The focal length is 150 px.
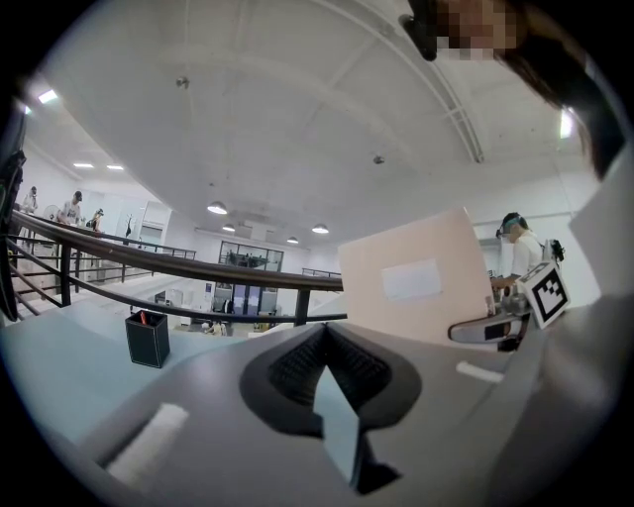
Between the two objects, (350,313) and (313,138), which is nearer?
(350,313)

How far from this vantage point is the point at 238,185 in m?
3.821

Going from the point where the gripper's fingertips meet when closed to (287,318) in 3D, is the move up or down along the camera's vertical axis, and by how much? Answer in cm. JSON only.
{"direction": "down", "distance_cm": 28.5}

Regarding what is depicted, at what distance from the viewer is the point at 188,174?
300.5 centimetres

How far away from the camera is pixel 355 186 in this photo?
12.330 ft

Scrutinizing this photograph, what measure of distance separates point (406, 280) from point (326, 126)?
10.313 feet

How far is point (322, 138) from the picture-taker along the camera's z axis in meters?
2.533

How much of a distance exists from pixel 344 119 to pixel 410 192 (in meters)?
2.530

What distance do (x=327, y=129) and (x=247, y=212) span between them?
4143 mm

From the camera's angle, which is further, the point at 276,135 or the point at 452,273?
the point at 276,135

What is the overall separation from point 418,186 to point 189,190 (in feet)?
21.529

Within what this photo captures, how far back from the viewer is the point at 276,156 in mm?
3024

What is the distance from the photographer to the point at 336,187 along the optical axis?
153.18 inches

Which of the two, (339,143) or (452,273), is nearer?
(452,273)

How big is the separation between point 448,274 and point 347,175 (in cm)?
381.8

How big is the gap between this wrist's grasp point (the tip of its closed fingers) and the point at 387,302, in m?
0.175

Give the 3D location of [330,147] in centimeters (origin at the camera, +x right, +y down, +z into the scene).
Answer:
(22.8, -217.9, 271.9)

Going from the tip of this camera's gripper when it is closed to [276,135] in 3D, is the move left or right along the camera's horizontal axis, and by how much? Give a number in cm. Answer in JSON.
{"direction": "left", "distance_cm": 85.7}

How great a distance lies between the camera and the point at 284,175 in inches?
141.39

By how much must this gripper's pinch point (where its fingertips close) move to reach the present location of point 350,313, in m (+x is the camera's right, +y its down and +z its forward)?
(0.052, 0.066, 0.164)

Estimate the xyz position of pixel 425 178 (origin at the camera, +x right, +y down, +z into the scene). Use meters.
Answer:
(2.658, -1.841, 3.064)

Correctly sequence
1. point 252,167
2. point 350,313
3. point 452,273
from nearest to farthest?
point 452,273
point 350,313
point 252,167

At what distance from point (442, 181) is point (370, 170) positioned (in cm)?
181.6

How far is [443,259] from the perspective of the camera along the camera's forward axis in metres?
0.196

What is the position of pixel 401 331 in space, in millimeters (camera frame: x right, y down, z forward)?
(143, 138, 222)

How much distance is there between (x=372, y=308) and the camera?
253 mm

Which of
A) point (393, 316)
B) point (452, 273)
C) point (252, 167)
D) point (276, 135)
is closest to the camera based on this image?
point (452, 273)
